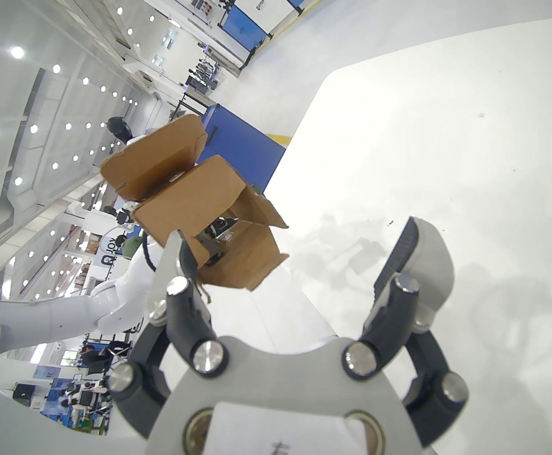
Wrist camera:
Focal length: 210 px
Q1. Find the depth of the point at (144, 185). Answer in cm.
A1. Approx. 15.4 centimeters.

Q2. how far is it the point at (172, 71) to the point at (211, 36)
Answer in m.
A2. Approx. 1.486 meters.

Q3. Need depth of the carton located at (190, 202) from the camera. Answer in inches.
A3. Approx. 6.6 inches.

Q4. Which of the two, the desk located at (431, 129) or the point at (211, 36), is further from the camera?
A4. The point at (211, 36).

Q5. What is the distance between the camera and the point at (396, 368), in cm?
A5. Approx. 26.8 centimeters.

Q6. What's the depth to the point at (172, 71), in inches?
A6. Approx. 209.9 inches.

